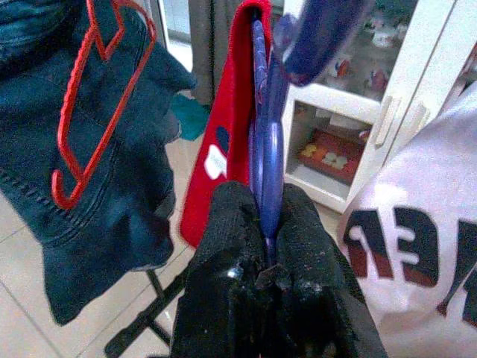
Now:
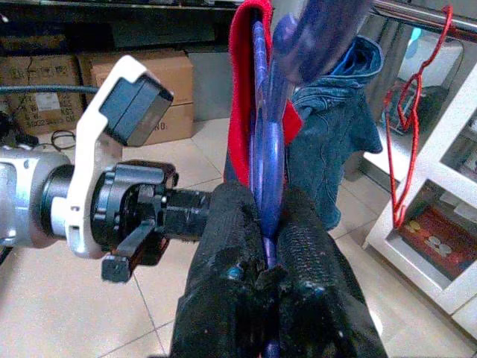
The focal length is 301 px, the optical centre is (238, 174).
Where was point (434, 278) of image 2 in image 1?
[339, 194]
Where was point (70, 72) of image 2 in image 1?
out of view
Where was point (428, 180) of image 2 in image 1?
[296, 100]
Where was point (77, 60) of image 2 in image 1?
out of view
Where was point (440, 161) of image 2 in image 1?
hidden
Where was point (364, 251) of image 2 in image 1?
hidden
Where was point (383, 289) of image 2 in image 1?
hidden
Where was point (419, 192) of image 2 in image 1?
[294, 115]
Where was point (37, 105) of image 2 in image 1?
out of view
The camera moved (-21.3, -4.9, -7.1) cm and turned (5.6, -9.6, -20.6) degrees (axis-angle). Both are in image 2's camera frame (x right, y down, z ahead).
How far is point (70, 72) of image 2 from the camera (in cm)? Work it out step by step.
In image 1: out of view, so can't triangulate
Estimated depth ≈ 130.3 cm
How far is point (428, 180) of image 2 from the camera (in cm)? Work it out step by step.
In image 1: (296, 100)
Lens distortion: small
Without the rotation = (296, 100) rotated by (-5.6, 9.6, 20.6) degrees = (367, 162)
Shift in x = 367 - 428 = -61 px
Pixels from centre = 367 - 238 = 129 px
Depth = (focal length × move right - pixels from centre × move ahead) / shift = (301 × (-21.3) - 129 × (-7.1)) / (-61) = (-6411.3 - (-915.9)) / (-61) = -5495.4 / (-61) = 90.1 cm
